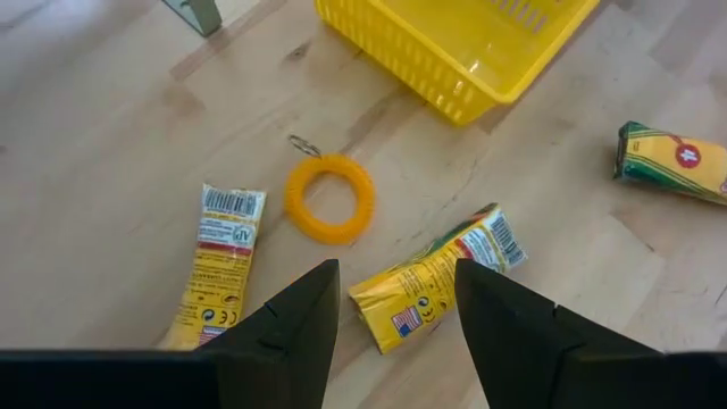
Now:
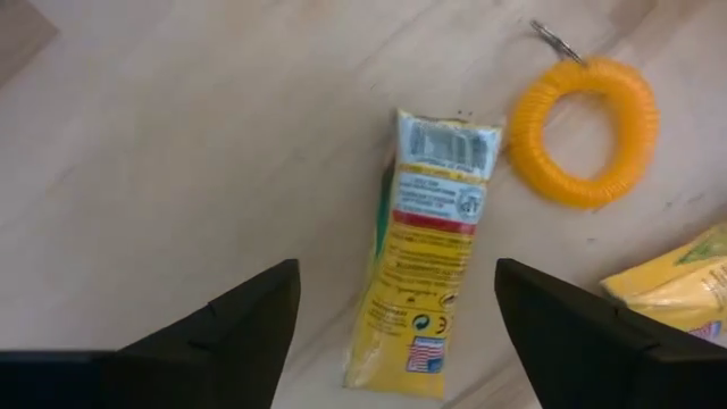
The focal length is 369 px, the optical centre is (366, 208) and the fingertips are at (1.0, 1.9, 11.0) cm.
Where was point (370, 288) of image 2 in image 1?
[181, 297]
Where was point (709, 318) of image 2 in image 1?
[405, 303]
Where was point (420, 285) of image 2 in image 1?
[208, 288]
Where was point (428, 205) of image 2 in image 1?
[214, 235]
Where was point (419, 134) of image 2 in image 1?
[212, 195]
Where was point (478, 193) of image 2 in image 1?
[248, 229]
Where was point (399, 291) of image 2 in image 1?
[192, 292]
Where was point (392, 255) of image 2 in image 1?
[191, 269]
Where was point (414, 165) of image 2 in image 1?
[206, 212]
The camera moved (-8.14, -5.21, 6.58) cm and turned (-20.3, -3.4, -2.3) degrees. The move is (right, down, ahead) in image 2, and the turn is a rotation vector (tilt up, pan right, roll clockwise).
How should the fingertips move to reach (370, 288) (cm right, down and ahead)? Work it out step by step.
Same point in image 1: (181, 297)
Lens distortion: small
With the camera's turn undone = (181, 297) rotated by (20.3, 3.4, 2.3) degrees = (210, 157)
Shift in x = 210 - 370 = -160 px
Pixels from centre = 210 - 366 = -156 px
Depth = (focal length * move right - pixels from centre * move ahead) / shift = (369 * (-8.14) - (-156) * 6.58) / (-160) = (-3003.66 - (-1026.48)) / (-160) = -1977.18 / (-160) = 12.4 cm
Right of the camera = (x - centre x) * depth / focal length = (370 - 366) * 12.4 / 369 = 0.1 cm
Down from the camera = (y - centre y) * depth / focal length = (288 - 208) * 12.4 / 369 = 2.7 cm
Offset = (right, down, depth) - fingertips = (0.1, 2.7, 12.4) - (1.0, 1.9, 11.0) = (-0.9, 0.8, 1.4) cm
If I closed now, would that point be between the fingertips? maybe
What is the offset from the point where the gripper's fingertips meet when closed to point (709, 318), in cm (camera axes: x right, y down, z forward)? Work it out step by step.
Same point in image 1: (405, 303)
Lens distortion: small
With the camera's turn undone = (405, 303) rotated by (20.3, 3.4, 2.3) degrees = (425, 172)
Shift in x = 425 - 709 = -284 px
Pixels from centre = 425 - 366 = 59 px
Depth = (focal length * move right - pixels from centre * move ahead) / shift = (369 * (-8.14) - 59 * 6.58) / (-284) = (-3003.66 - 388.22) / (-284) = -3391.88 / (-284) = 11.9 cm
Right of the camera = (x - centre x) * depth / focal length = (709 - 366) * 11.9 / 369 = 11.1 cm
Down from the camera = (y - centre y) * depth / focal length = (318 - 208) * 11.9 / 369 = 3.5 cm
Offset = (right, down, depth) - fingertips = (11.1, 3.5, 11.9) - (1.0, 1.9, 11.0) = (10.1, 1.6, 0.9) cm
If I closed now, would that point be between the fingertips? no
